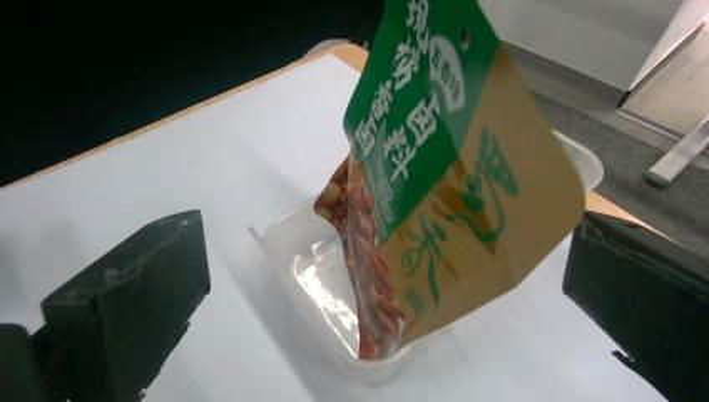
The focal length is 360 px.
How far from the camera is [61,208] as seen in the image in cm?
36.9

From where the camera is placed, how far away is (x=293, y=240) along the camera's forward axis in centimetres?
30.6

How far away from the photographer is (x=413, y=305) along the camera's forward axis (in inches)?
7.58

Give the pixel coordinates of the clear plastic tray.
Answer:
[293,243]

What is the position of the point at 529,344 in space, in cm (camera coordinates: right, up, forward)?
(13.3, -10.7, 27.2)

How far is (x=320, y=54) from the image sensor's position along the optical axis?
56.1cm

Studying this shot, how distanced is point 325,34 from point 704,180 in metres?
1.45

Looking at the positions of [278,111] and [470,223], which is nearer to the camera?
[470,223]

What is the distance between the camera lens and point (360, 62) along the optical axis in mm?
540

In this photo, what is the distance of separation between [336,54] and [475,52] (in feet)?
1.55

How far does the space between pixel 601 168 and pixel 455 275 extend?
17.8 cm

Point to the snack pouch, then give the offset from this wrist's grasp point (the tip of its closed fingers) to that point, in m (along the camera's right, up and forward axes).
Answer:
(443, 158), offset (0.031, 0.027, 0.047)

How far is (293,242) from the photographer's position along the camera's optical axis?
0.31 metres

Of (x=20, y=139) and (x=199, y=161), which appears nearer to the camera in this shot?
(x=199, y=161)

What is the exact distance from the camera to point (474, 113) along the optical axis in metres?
0.13

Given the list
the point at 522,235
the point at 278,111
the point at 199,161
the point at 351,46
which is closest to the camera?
the point at 522,235

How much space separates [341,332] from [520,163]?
21.9cm

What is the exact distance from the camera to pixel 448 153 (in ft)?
0.51

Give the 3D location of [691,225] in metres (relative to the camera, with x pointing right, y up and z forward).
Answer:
(1.022, -0.070, 1.089)
